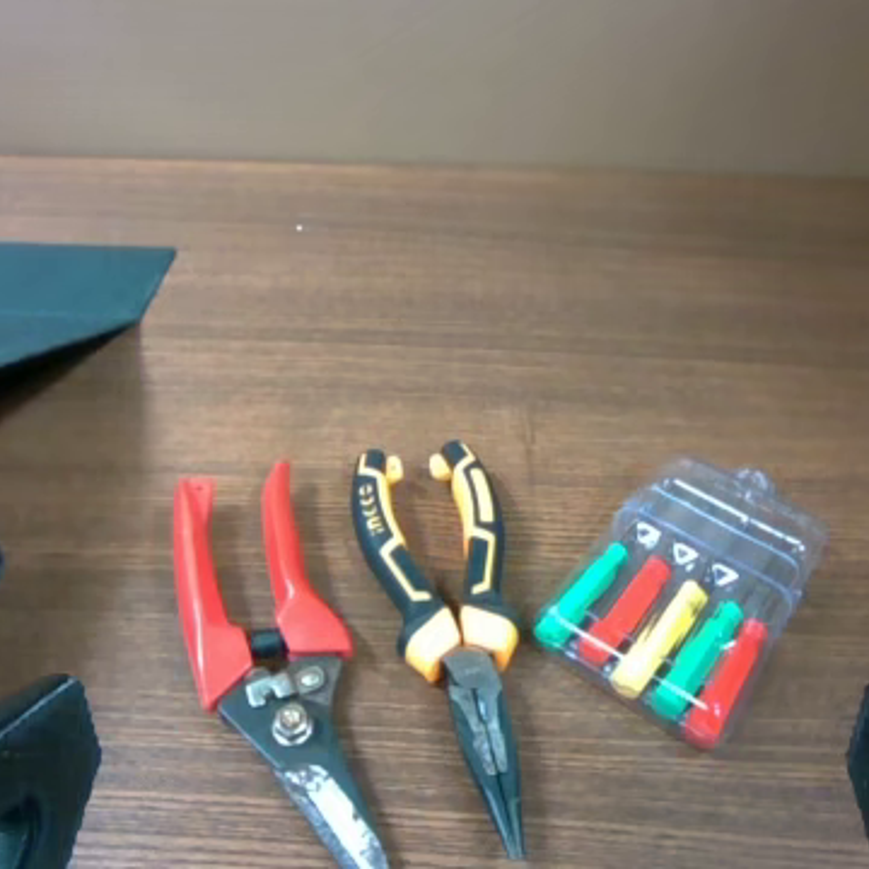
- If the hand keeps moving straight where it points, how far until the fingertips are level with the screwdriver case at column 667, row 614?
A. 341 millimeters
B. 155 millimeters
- B. 155 millimeters
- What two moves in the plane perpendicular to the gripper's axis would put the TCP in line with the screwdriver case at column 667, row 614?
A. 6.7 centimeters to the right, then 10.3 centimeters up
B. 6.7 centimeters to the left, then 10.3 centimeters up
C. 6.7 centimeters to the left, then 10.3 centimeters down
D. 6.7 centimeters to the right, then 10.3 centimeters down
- D. 6.7 centimeters to the right, then 10.3 centimeters down
